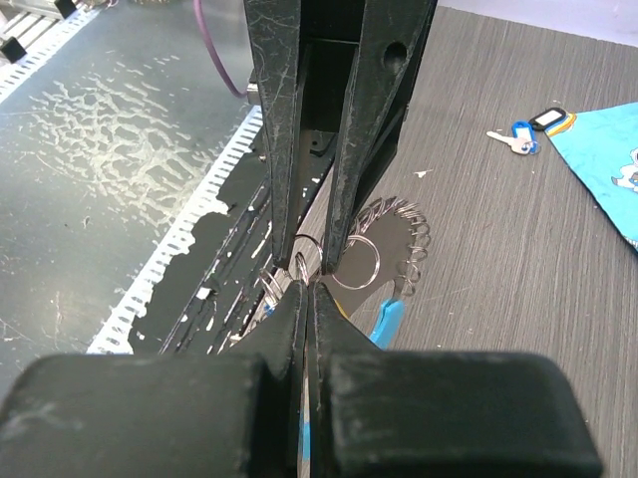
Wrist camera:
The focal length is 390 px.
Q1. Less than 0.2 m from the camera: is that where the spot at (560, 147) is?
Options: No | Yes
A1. No

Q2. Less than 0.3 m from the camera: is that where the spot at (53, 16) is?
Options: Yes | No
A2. No

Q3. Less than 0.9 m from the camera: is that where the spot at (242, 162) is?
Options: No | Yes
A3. Yes

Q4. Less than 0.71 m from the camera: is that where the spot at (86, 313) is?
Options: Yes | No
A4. Yes

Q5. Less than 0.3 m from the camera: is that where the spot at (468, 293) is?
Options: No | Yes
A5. No

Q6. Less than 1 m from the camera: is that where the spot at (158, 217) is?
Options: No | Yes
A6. Yes

